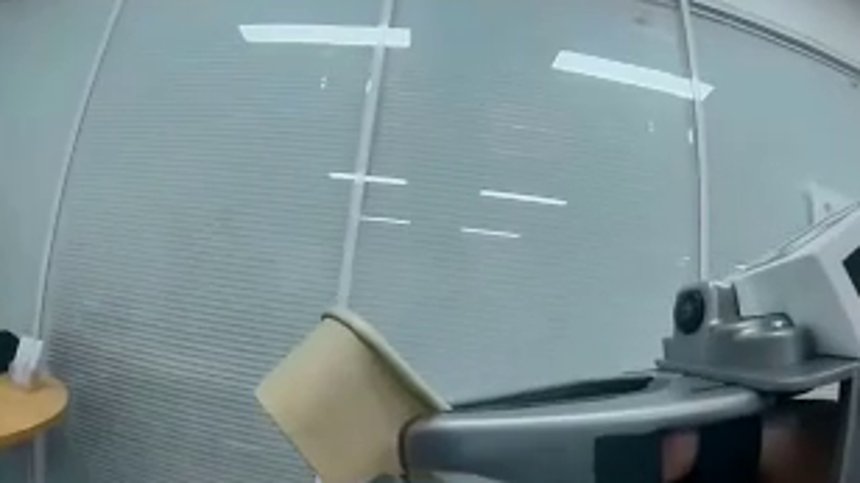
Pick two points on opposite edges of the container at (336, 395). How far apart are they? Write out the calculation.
True span ≈ 4.5 cm
Opposite edges: (299, 452), (398, 358)
Span in pixels = sqrt((398 - 299)^2 + (452 - 358)^2) = 137 px
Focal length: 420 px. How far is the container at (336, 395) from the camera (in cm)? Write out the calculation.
Depth = focal length * true span / span in pixels = 420 * 4.5 / 137 = 13.8 cm
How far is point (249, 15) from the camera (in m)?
1.319
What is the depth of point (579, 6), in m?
1.272
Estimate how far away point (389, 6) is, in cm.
129.2
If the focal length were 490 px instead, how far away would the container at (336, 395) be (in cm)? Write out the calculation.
Depth = focal length * true span / span in pixels = 490 * 4.5 / 137 = 16.1 cm
